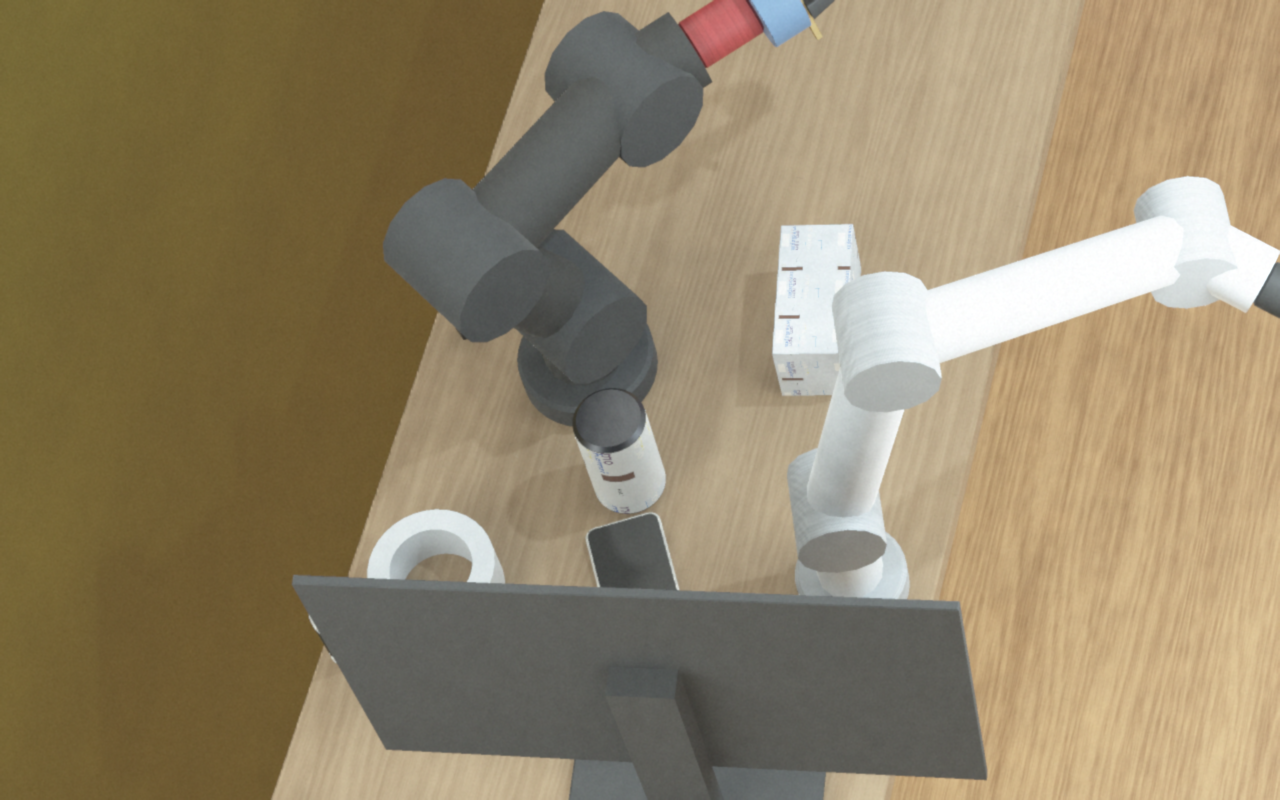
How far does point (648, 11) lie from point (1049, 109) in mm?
421

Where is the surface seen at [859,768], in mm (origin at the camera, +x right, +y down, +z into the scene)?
(181, 303, 2579)

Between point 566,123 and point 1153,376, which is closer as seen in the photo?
point 566,123

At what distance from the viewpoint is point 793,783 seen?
267.8 centimetres

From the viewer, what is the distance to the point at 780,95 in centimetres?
305.3

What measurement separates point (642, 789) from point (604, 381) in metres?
0.398

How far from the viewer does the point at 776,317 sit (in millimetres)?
2836

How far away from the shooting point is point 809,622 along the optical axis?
7.703ft

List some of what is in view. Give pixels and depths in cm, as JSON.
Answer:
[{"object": "box", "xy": [809, 303], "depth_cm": 283.8}]

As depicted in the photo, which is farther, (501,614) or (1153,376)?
(1153,376)

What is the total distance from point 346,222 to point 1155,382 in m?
1.029

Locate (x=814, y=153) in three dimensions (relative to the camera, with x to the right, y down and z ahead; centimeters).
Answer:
(16.8, -23.7, 301.2)

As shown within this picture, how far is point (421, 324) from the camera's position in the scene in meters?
3.904

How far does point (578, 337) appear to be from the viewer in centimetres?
277.2

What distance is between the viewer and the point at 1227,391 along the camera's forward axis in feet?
12.653

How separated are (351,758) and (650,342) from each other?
1.549ft

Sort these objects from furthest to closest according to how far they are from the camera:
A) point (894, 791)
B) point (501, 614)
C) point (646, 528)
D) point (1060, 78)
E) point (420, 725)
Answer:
1. point (894, 791)
2. point (1060, 78)
3. point (646, 528)
4. point (420, 725)
5. point (501, 614)

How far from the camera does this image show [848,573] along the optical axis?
2.687 m
